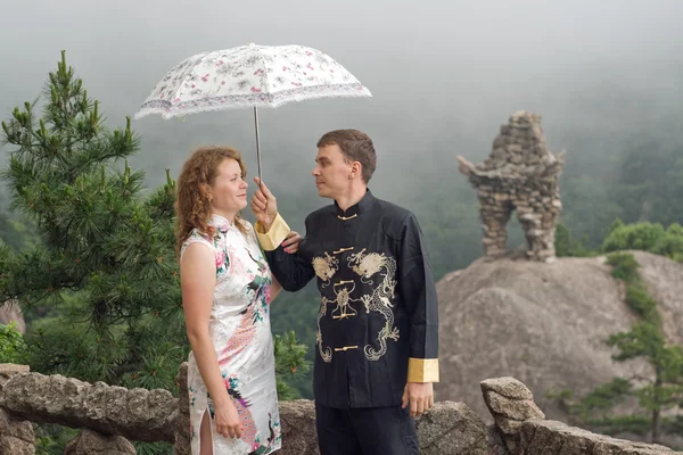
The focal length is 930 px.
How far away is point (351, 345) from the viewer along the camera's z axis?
10.6 feet

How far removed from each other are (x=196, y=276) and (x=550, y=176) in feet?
56.5

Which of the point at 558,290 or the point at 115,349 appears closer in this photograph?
the point at 115,349

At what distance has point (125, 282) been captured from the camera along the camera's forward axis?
6.18 meters

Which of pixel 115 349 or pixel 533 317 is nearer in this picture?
pixel 115 349

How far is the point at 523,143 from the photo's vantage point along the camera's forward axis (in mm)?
19969

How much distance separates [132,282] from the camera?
632cm

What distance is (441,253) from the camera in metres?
41.3

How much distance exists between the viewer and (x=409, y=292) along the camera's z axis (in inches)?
126

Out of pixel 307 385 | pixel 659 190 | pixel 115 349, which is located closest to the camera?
pixel 115 349

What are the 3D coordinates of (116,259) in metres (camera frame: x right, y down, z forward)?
(-1.45, 0.21, 6.03)

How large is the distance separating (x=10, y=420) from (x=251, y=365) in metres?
1.82

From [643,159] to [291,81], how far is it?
42.8 metres

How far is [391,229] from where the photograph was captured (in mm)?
3227

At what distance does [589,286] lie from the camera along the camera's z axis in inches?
786

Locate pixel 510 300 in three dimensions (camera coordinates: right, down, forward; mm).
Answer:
(3374, 1466, 18594)

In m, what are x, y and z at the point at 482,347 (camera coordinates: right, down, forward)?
(2.71, 2.32, 17.98)

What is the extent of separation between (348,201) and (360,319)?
0.42 m

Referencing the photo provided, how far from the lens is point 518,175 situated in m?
19.5

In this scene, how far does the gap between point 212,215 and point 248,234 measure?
0.71ft

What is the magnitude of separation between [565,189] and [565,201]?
69 cm

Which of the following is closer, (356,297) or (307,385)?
(356,297)

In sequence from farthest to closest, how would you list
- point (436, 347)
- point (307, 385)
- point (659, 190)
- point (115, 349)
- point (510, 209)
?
point (659, 190) → point (307, 385) → point (510, 209) → point (115, 349) → point (436, 347)
